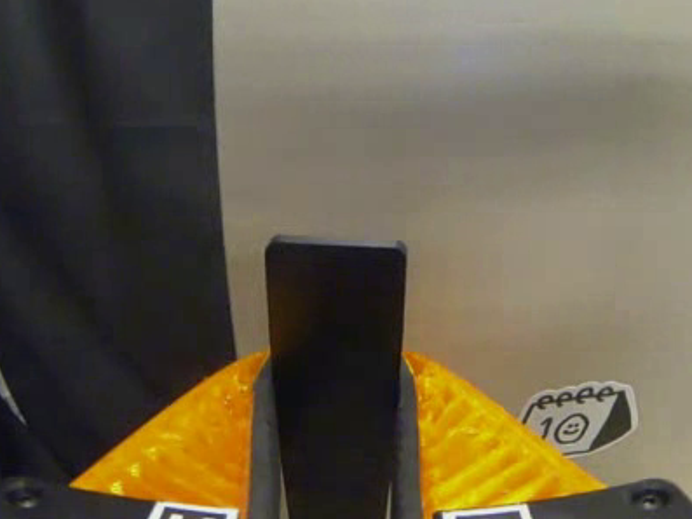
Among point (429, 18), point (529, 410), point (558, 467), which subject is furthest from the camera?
point (529, 410)

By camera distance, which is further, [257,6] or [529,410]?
[529,410]

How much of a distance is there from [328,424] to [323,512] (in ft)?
0.135

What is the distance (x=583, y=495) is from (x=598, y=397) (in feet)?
0.310

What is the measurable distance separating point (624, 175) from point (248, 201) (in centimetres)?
9.6

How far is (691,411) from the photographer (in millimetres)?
162

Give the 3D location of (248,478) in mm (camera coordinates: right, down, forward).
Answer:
(-17, 46, 93)

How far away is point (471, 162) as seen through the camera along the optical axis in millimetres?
130

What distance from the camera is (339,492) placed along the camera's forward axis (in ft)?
0.455

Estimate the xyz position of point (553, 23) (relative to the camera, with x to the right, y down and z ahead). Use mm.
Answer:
(50, -60, 113)

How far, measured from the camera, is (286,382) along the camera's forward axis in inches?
4.86

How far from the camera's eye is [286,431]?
5.10 inches

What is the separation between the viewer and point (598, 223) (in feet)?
0.438

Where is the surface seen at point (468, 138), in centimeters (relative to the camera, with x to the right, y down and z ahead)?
(2.9, -3.2, 12.7)

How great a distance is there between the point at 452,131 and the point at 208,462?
0.321ft

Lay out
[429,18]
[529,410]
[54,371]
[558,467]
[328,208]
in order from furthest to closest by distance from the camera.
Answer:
1. [54,371]
2. [529,410]
3. [328,208]
4. [429,18]
5. [558,467]

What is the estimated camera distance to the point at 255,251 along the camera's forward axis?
143 mm

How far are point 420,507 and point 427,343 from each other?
0.075 meters

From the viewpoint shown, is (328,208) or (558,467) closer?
(558,467)

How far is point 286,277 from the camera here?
114 mm

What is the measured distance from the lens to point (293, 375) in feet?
0.402

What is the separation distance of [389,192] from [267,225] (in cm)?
3.2

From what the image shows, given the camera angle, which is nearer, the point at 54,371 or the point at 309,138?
the point at 309,138
